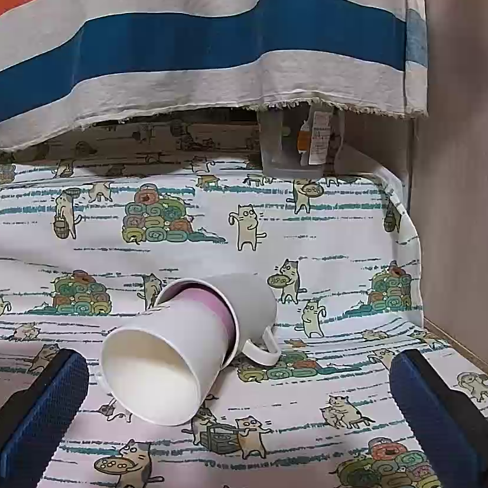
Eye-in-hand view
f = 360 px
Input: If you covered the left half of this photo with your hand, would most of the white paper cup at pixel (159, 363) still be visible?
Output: no
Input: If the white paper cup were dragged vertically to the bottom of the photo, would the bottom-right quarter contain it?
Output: no
